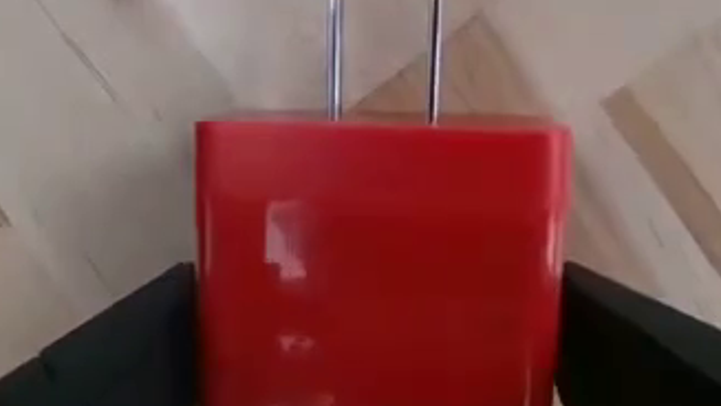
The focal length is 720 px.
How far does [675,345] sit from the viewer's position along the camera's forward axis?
79mm

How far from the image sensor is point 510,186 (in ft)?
0.255

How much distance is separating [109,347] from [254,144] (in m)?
0.027

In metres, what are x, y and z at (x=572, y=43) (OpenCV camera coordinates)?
(0.027, -0.020, 0.092)

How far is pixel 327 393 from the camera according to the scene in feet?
0.274

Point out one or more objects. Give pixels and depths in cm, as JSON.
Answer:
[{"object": "red plug block", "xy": [378, 345], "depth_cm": 8.2}]

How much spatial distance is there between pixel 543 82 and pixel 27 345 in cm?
8.4

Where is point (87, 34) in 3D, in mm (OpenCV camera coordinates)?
(-38, -23, 96)

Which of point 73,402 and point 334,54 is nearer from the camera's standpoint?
point 73,402

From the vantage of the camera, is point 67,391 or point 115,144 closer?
point 67,391

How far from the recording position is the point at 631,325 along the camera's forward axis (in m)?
0.084

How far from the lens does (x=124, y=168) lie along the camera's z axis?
0.327 ft

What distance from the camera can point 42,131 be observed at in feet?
0.326

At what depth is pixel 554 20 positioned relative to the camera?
0.091 meters

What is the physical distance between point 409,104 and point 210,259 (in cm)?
3.3

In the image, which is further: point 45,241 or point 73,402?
point 45,241

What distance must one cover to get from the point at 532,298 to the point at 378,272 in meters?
0.017

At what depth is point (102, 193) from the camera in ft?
0.330
